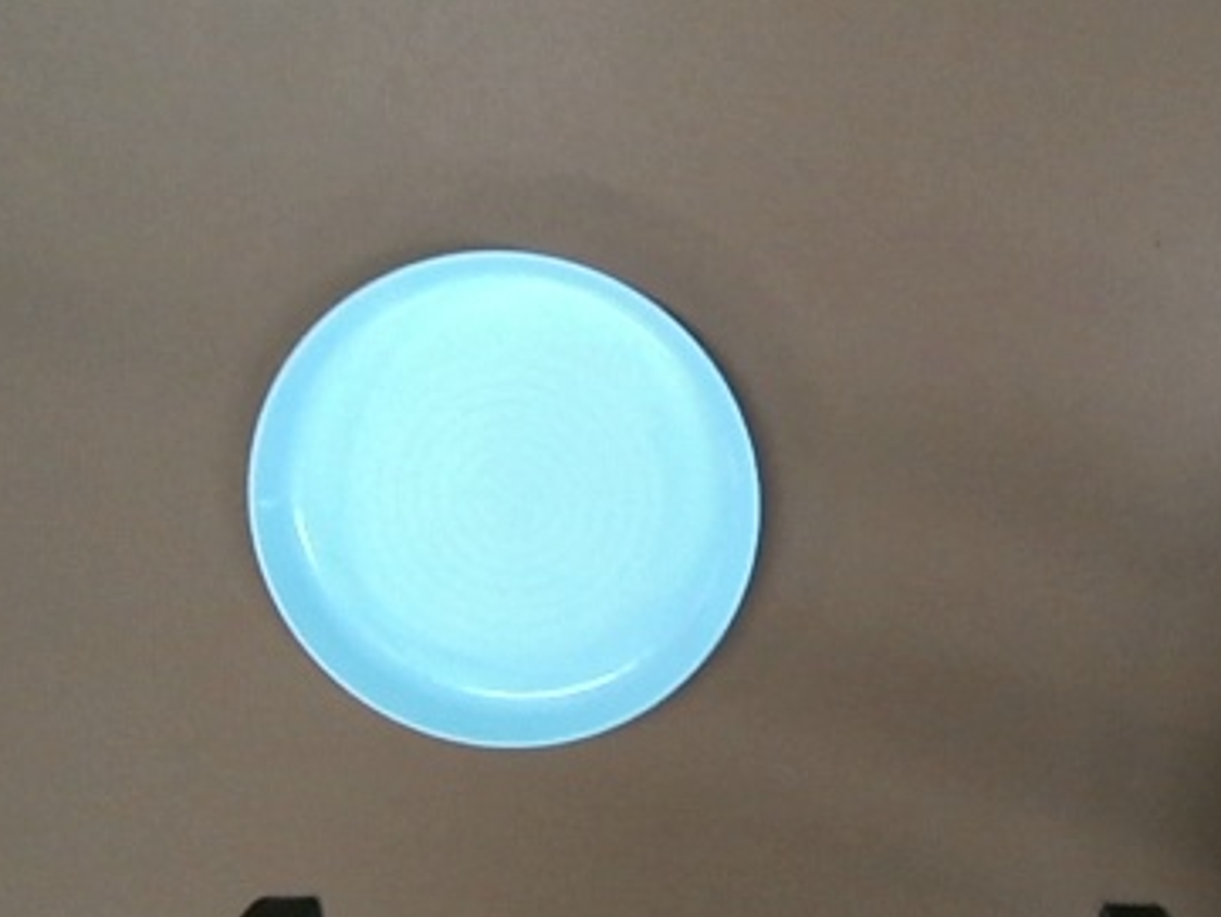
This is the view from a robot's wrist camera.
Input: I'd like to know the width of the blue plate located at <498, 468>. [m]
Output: 0.185 m.
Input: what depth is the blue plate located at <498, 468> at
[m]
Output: 0.494 m.
